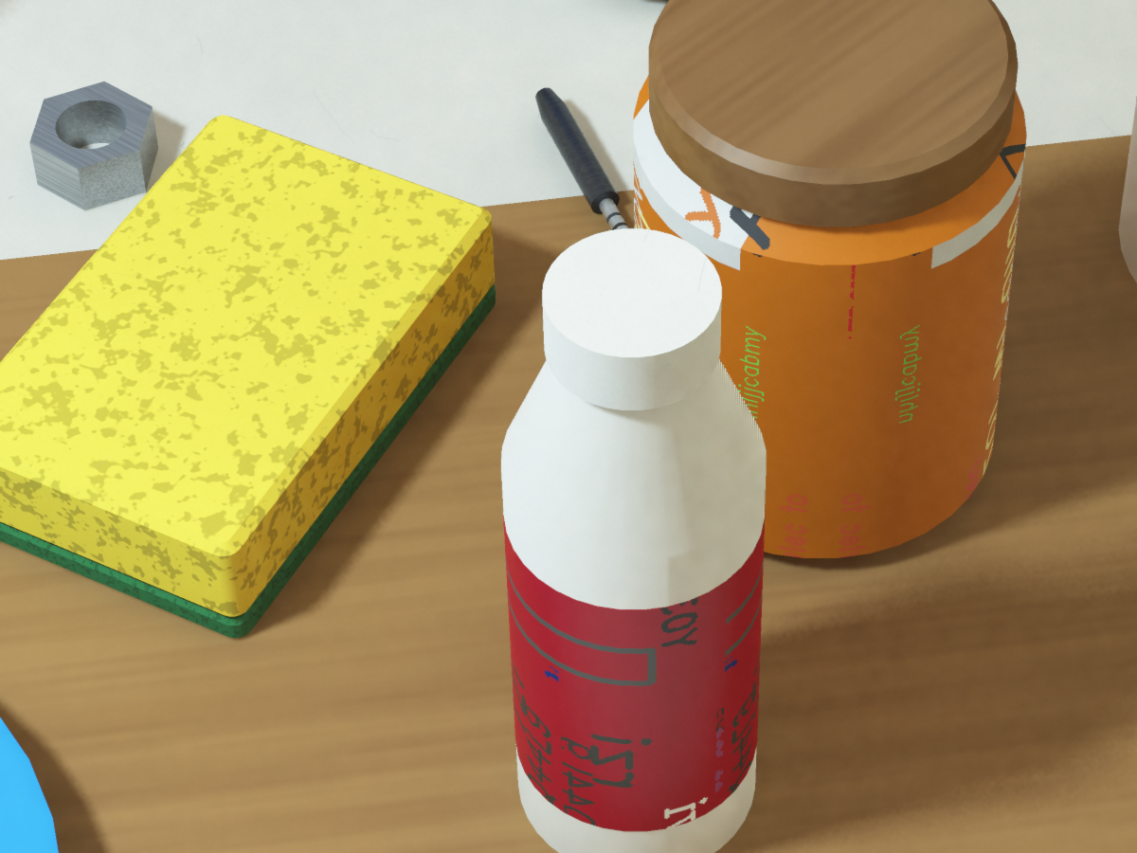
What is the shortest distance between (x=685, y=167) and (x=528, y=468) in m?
0.082

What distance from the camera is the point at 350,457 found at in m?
0.712

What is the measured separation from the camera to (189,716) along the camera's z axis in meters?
0.684

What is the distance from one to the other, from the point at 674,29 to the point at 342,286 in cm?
10.9

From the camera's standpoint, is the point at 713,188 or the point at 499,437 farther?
the point at 499,437

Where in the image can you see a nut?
(88,126)

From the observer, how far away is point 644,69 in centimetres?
81.3

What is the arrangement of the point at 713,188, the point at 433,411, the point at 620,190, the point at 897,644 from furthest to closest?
the point at 620,190
the point at 433,411
the point at 897,644
the point at 713,188

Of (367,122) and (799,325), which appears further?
(367,122)

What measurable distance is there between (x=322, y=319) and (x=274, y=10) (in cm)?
14.0

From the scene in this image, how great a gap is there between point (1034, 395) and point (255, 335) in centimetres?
16.8

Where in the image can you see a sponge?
(233, 370)

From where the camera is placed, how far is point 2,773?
65.2 cm

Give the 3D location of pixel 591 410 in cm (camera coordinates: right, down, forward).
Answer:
(0.4, -0.3, 57.4)

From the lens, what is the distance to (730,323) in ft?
2.153

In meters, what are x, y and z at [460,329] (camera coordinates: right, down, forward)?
(-0.024, -0.021, 0.746)

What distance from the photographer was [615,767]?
630mm

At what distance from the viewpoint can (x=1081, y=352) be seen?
0.745 metres

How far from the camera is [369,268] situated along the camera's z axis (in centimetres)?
72.6
